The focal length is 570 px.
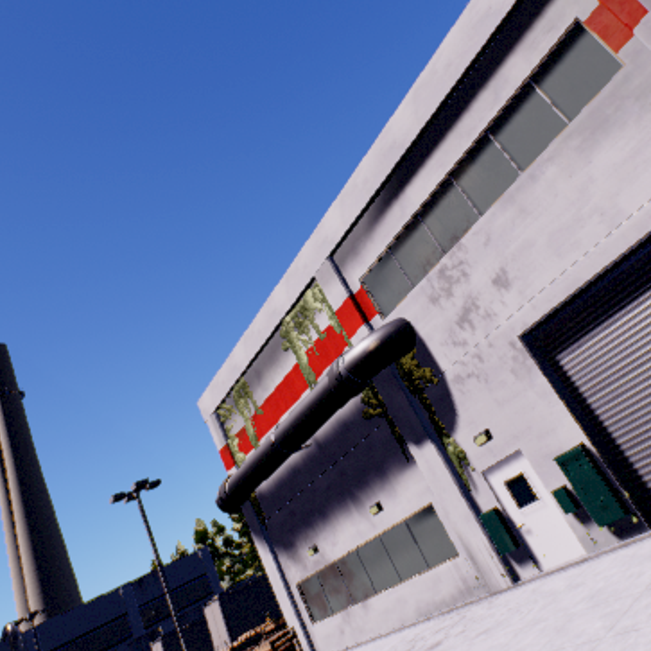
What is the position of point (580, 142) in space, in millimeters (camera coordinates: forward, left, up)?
(11184, -5219, 3764)

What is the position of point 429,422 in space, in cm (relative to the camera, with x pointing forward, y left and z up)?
(1605, -286, -254)

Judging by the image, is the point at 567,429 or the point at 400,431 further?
the point at 400,431

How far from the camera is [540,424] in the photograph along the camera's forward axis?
43.7 feet

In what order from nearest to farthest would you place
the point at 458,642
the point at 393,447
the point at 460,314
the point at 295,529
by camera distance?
the point at 458,642
the point at 460,314
the point at 393,447
the point at 295,529

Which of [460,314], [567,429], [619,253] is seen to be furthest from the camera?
[460,314]

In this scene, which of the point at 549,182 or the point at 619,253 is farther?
the point at 549,182

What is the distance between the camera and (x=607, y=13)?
1023cm

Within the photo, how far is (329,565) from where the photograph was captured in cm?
2131

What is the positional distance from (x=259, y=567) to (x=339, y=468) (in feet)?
144

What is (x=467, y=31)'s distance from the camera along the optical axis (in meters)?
12.4

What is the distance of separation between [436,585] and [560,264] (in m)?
10.00

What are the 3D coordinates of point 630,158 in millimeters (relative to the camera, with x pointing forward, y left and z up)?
(10515, -5869, 3226)

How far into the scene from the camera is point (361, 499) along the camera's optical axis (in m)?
19.0

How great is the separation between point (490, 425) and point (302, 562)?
444 inches

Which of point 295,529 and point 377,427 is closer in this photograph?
point 377,427

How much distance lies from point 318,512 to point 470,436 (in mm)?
8104

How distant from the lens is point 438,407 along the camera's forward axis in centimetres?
1568

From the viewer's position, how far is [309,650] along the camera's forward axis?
2272 cm

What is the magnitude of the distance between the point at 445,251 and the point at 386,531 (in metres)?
9.13

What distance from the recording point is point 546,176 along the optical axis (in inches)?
469

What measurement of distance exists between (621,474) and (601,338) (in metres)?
2.82

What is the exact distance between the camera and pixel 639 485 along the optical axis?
12115 millimetres
